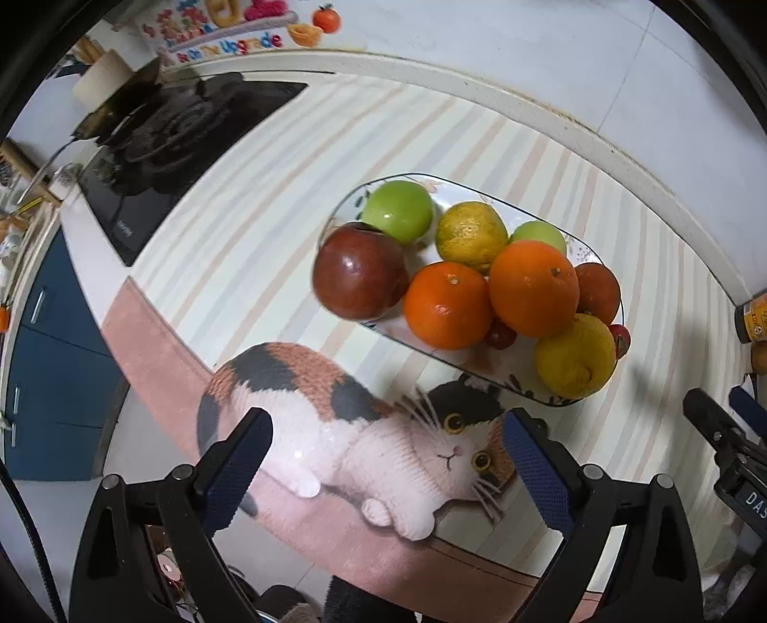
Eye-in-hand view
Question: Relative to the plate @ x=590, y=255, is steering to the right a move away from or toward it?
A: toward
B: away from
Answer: A

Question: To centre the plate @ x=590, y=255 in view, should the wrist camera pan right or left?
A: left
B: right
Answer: B

